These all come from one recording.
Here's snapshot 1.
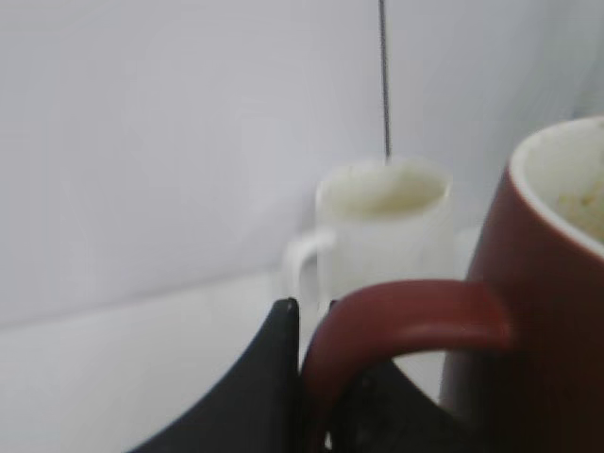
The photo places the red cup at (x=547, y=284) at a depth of 65 millimetres.
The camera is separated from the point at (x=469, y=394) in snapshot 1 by 90 millimetres.
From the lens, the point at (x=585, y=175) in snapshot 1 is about 103 millimetres away.
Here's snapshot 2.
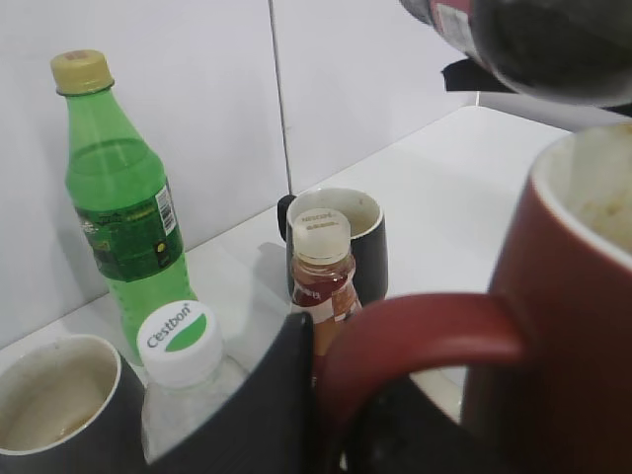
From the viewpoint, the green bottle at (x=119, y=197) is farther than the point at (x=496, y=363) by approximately 237 millimetres.
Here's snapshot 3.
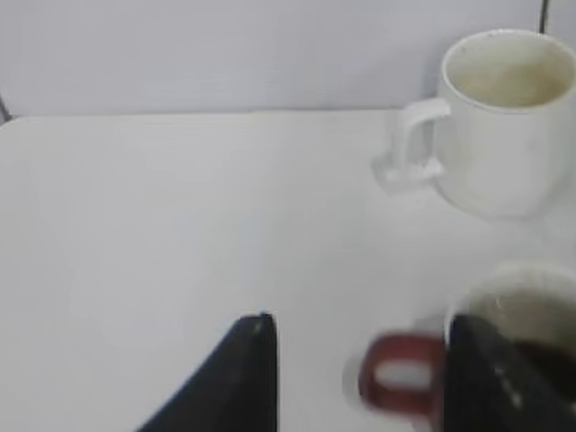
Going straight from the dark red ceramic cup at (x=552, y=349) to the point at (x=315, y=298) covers 136 millimetres.
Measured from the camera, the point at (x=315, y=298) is 444 millimetres away.
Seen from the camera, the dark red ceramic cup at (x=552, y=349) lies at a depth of 362 millimetres.
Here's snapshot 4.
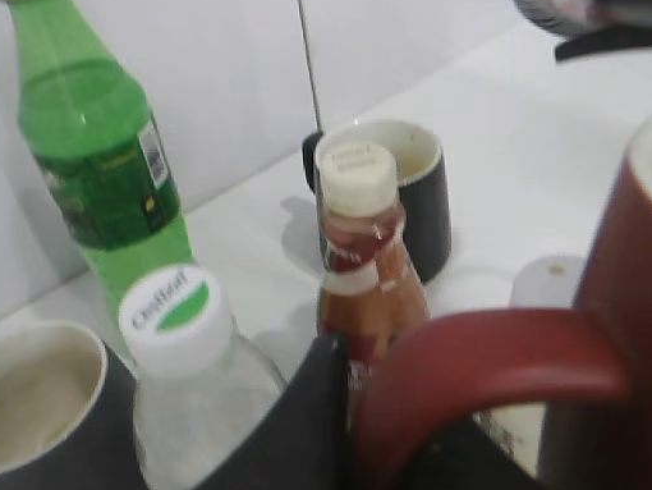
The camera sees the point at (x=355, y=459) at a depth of 85 millimetres.
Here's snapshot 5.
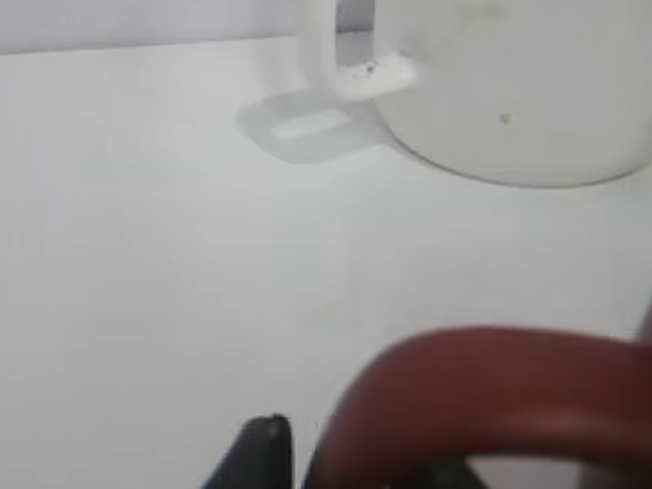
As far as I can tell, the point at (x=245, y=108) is 265 millimetres from the camera.
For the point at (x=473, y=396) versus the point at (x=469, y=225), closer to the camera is the point at (x=473, y=396).
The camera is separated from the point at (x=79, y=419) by 164 millimetres.
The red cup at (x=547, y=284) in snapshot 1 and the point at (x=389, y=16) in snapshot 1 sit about 276 millimetres from each other.
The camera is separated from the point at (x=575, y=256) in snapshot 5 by 205 millimetres.
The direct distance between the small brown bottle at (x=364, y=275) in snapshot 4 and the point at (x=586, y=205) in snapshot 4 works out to 260 millimetres.
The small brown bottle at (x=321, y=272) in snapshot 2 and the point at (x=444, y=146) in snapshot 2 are 474 millimetres apart.
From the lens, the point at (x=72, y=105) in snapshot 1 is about 290 millimetres away.
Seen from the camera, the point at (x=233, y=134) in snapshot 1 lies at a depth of 318 millimetres.
